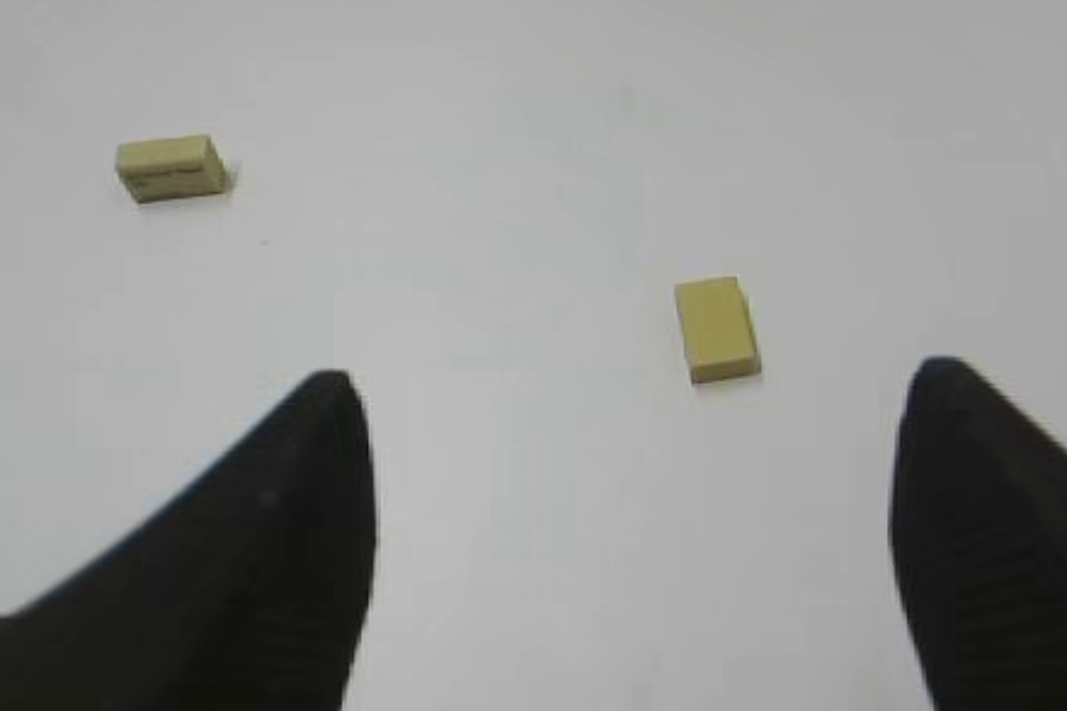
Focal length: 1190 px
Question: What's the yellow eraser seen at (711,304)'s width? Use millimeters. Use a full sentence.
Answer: The width of the yellow eraser seen at (711,304) is 21 millimeters.

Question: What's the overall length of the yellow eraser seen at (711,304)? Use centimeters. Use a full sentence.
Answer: The estimated length of the yellow eraser seen at (711,304) is 3.3 centimeters.

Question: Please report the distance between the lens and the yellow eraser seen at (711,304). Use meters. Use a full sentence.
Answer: From where the picture was taken, the yellow eraser seen at (711,304) is about 0.378 meters away.

